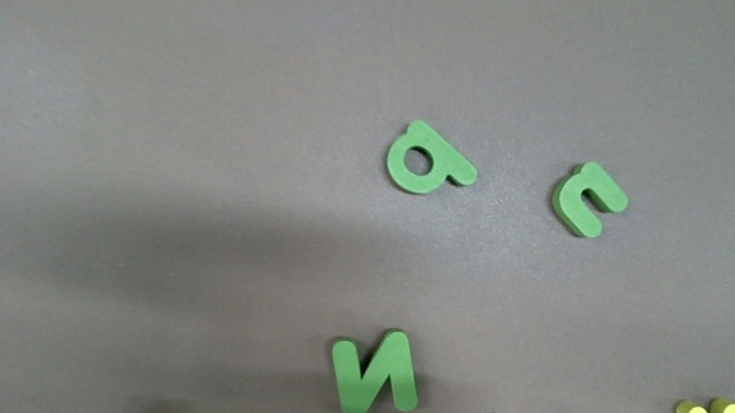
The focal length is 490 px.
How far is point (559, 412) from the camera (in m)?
0.20
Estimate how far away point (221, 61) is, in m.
0.18
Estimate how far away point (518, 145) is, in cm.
19.4
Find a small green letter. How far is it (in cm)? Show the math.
Location: (449, 165)
Edge pixels: (407, 190), (449, 144)
Size in pixels = sqrt((449 - 407)^2 + (190 - 144)^2) = 62 px
Actual size: about 2.3 cm
Distance = focal length * actual size / size in pixels = 490 * 2.3 / 62 = 18.2 cm
